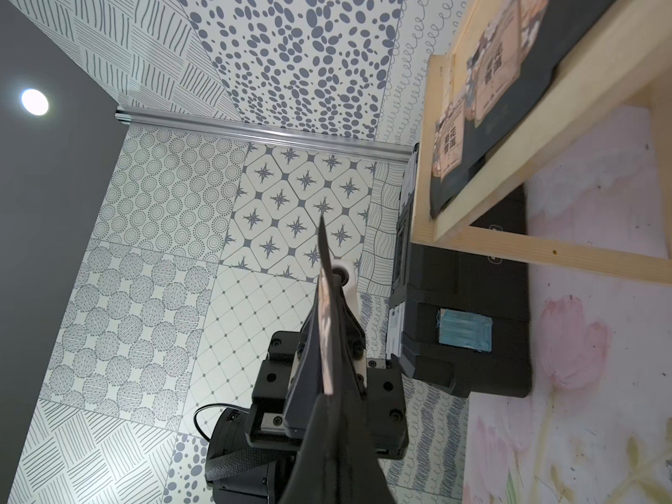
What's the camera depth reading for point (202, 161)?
About 28.3 inches.
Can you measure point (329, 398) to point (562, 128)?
About 4.5 inches.
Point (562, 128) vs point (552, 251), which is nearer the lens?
Point (562, 128).
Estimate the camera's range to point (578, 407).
About 12.7 inches.
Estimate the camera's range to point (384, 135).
About 26.0 inches.
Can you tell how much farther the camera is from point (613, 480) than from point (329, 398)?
About 7.4 inches.
